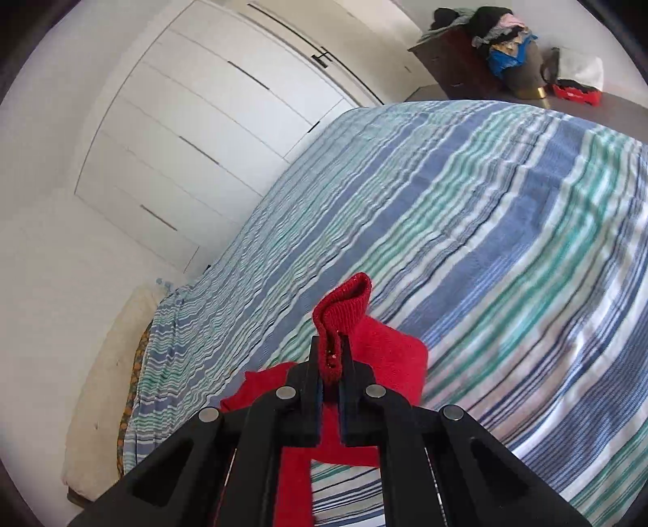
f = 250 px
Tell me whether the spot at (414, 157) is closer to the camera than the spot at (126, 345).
Yes.
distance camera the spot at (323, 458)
Around 237 mm.
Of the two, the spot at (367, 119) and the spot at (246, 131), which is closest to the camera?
The spot at (367, 119).
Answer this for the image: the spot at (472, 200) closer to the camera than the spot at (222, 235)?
Yes.
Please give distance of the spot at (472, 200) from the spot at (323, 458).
Around 367 mm.
